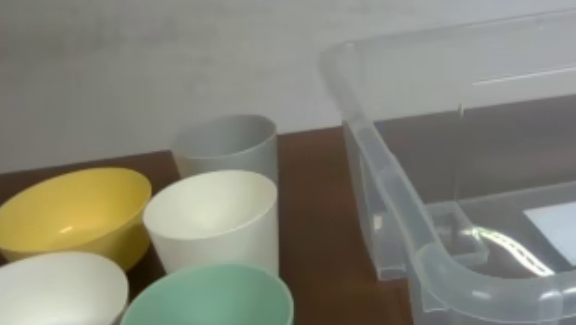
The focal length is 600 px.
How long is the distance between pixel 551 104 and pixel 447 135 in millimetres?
76

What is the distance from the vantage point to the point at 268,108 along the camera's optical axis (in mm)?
611

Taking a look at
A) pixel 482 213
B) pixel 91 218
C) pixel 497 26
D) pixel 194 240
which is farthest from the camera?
pixel 91 218

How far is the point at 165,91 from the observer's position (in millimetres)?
599

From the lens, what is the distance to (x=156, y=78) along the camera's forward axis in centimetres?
59.3

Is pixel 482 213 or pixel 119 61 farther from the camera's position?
pixel 119 61

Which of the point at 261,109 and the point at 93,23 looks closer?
the point at 93,23

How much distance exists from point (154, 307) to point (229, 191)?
114mm

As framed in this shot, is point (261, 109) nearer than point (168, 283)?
No

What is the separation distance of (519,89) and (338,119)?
22.6 centimetres

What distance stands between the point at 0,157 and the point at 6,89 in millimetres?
75

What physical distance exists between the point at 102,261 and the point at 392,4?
1.183 ft

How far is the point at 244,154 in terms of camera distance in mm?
389

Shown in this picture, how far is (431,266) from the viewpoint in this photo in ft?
0.550

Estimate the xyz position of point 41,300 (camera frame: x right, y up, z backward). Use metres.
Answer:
(-0.156, -0.088, -0.377)

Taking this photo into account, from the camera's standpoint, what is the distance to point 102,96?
0.598 meters

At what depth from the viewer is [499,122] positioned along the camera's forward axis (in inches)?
16.87

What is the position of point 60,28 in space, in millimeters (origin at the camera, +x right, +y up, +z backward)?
(-211, 123, -569)

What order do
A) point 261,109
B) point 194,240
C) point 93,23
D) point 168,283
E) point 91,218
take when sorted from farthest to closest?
point 261,109 → point 93,23 → point 91,218 → point 194,240 → point 168,283

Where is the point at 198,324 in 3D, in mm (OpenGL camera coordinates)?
(-43, -79, -287)

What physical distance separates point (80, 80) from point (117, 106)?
0.136 ft

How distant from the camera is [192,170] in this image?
1.308ft

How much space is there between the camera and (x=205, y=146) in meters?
0.434
